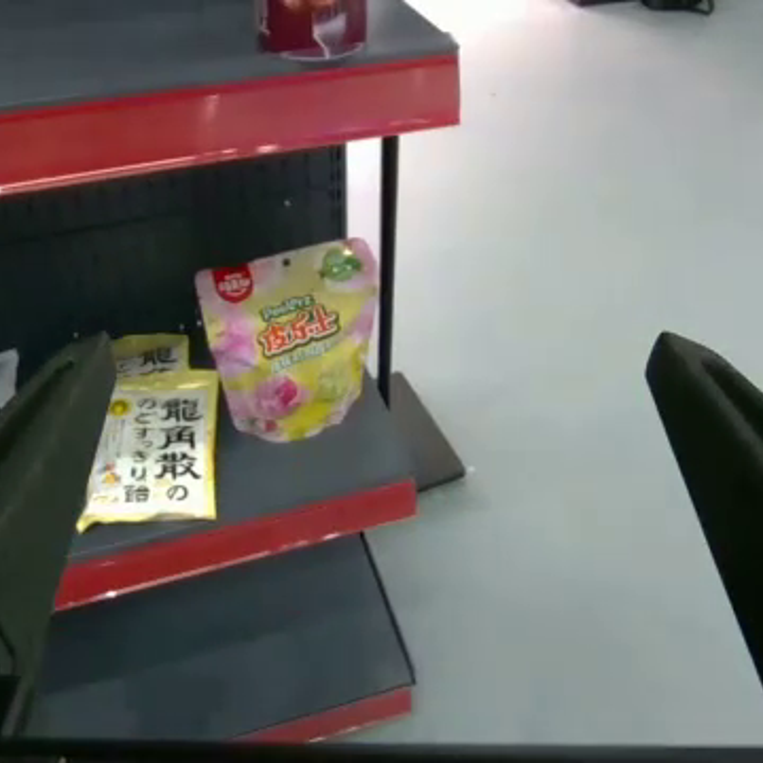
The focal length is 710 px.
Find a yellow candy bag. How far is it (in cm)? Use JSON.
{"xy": [291, 304], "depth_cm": 66.1}
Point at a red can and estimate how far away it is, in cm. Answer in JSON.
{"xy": [314, 30], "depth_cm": 38.8}
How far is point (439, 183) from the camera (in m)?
2.203
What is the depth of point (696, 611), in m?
1.233
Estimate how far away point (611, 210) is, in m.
2.119
